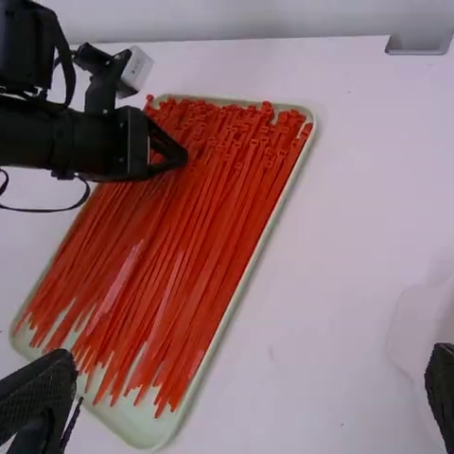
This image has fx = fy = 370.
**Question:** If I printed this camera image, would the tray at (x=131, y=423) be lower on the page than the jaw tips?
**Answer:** Yes.

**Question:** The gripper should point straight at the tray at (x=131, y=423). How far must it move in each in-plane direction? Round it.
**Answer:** 4 in to the left; 9 in down.

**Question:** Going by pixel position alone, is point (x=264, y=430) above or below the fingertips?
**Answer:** Below.

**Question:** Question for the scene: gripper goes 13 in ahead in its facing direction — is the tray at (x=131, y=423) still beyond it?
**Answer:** No.

